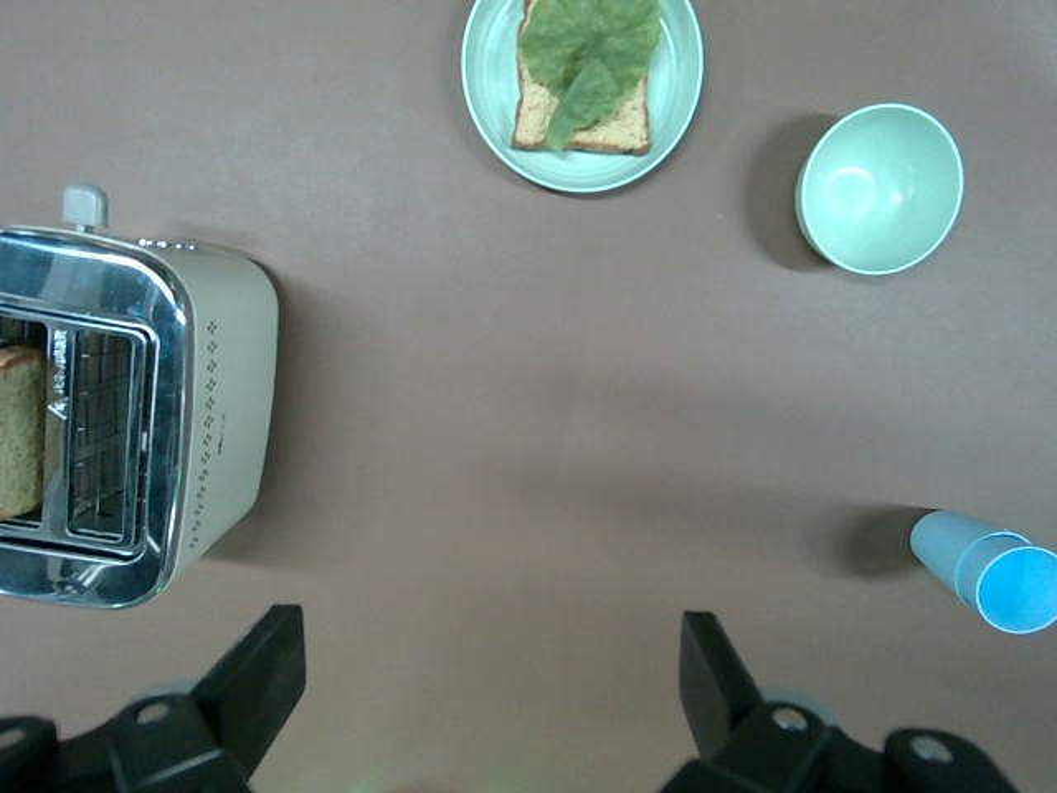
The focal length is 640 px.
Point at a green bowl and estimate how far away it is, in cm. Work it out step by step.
Pixel: (882, 180)
Opposite edges: (815, 149), (948, 229)
Span in the image = √((948 - 815)² + (229 - 149)²) = 155 px
Real span ≈ 13.1 cm
Depth = focal length × real span / span in the image = 640 × 13.1 / 155 = 54.1 cm
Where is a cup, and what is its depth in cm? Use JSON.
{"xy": [981, 560], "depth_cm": 53.6}
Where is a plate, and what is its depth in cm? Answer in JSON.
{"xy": [489, 42], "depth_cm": 53.0}
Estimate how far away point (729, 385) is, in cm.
60.4
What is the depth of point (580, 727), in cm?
66.9
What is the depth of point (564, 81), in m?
0.521
